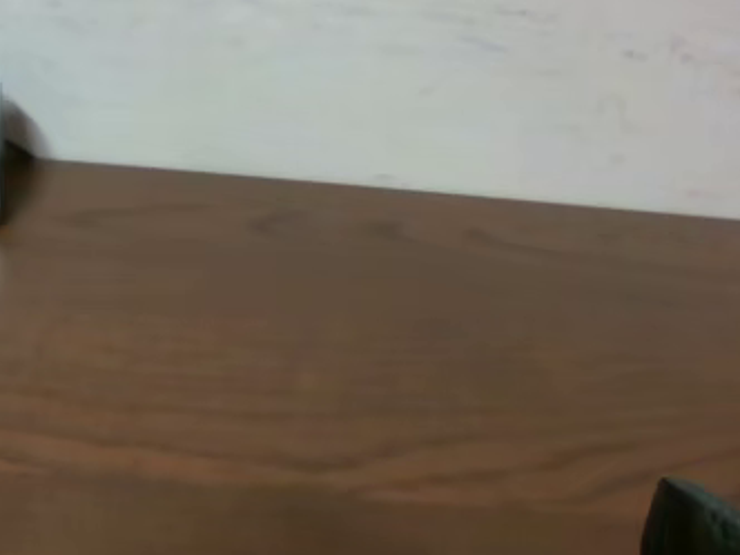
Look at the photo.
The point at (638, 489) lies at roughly 13.6 in from the camera.
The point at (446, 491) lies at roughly 12.7 in from the camera.
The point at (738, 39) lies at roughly 22.8 in from the camera.
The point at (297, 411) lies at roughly 13.9 in from the camera.
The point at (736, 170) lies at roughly 25.0 in from the camera.
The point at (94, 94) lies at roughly 21.7 in from the camera.
